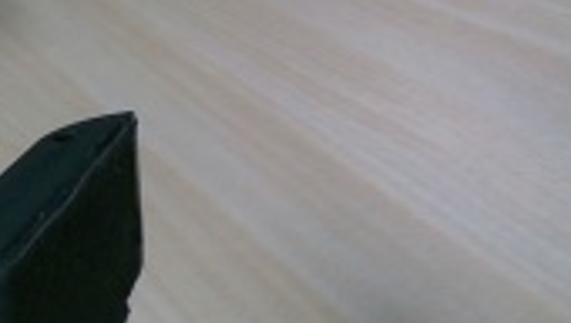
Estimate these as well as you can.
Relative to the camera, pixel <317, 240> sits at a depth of 17.2 cm.
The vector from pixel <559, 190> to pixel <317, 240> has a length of 5.6 cm.
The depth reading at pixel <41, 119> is 24.7 cm.
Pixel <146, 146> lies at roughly 21.7 cm from the camera.
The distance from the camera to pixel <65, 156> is 8.5 cm.
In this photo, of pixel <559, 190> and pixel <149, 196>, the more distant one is pixel <149, 196>.
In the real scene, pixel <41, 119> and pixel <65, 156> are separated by 17.2 cm, point to point.
